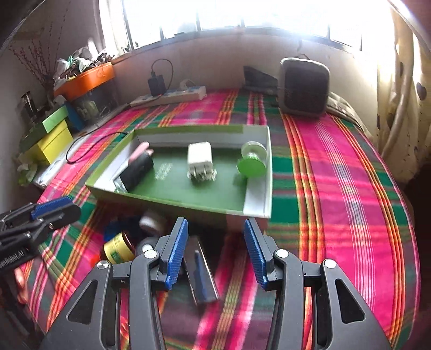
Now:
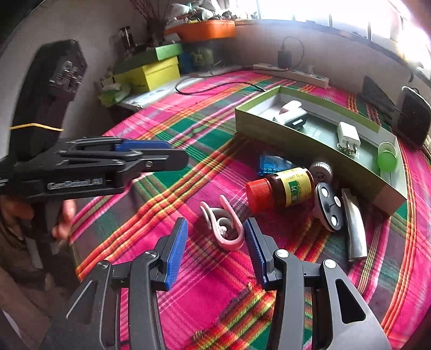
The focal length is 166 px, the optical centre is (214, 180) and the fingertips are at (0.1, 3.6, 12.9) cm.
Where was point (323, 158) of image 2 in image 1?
[149, 212]
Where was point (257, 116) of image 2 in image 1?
[97, 189]
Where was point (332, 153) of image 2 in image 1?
[155, 205]
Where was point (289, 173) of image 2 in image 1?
[112, 244]
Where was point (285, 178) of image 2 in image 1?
[107, 249]
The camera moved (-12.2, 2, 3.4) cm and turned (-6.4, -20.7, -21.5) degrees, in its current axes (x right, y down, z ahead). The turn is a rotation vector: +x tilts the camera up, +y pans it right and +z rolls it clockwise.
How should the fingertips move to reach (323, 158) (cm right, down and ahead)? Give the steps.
In image 1: (149, 212)
Lens distortion: too large to triangulate
Depth: about 14.4 cm
Right of the camera: about 11.3 cm
Down from the camera: about -2.3 cm
Offset = (right, down, depth) - fingertips = (11.3, -2.3, 14.4) - (0.1, 3.6, 12.9) = (11.2, -5.9, 1.5) cm
If I closed now, would that point be between the fingertips? no
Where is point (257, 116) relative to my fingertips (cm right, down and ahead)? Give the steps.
In image 1: (97, 189)
Lens distortion: too large to triangulate
Depth: about 18.3 cm
Right of the camera: about 5.1 cm
Down from the camera: about -7.6 cm
Offset = (right, down, depth) - fingertips = (5.1, -7.6, 18.3) - (0.1, 3.6, 12.9) = (5.0, -11.2, 5.4) cm
If I closed now, would that point be between the fingertips? no
